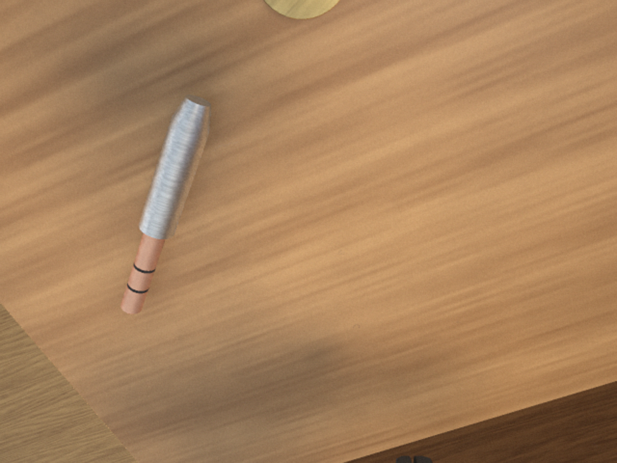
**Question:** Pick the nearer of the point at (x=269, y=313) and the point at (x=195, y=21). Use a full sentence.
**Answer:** Of the point at (x=269, y=313) and the point at (x=195, y=21), the shallower in depth is the point at (x=195, y=21).

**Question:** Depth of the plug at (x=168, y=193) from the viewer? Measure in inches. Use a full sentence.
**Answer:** The image puts the plug at (x=168, y=193) at a depth of 5.3 inches.

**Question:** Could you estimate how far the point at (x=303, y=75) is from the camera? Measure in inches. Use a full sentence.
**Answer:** Looking through the camera, the point at (x=303, y=75) is about 5.1 inches away.

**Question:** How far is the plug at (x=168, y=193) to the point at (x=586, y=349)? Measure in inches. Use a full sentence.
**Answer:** The plug at (x=168, y=193) and the point at (x=586, y=349) sit about 5.8 inches from each other.

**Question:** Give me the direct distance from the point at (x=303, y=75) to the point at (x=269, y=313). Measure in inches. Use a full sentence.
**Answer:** Between the point at (x=303, y=75) and the point at (x=269, y=313), the distance is 3.0 inches.

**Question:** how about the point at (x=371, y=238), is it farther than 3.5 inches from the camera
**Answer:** Yes.

